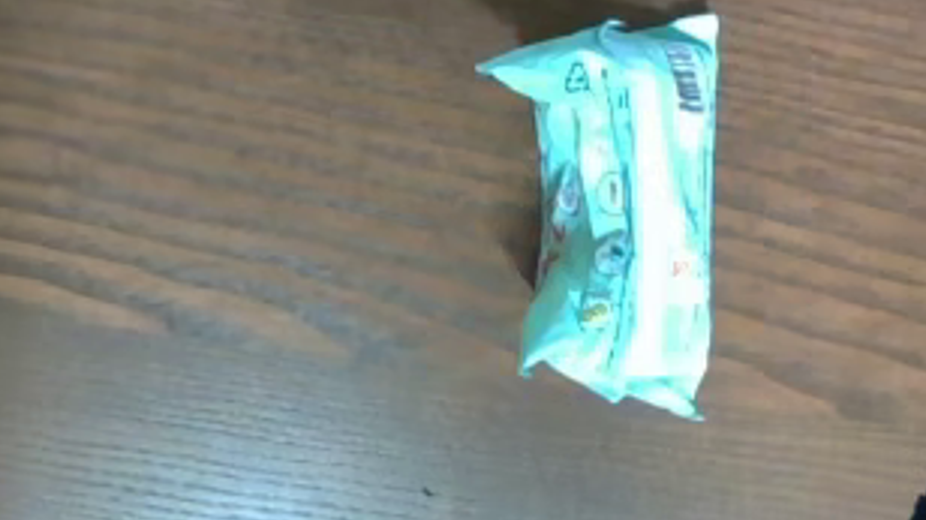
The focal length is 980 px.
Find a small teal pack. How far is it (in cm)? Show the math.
Position in the image: (617, 82)
Edge pixels: (598, 28), (598, 392)
Span in the image = 392 − 28 = 364 px
Real span ≈ 10.7 cm
Depth = focal length × real span ÷ span in the image = 980 × 10.7 ÷ 364 = 28.8 cm
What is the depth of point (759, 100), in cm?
32.7
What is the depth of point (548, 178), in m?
0.306
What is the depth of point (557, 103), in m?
0.286
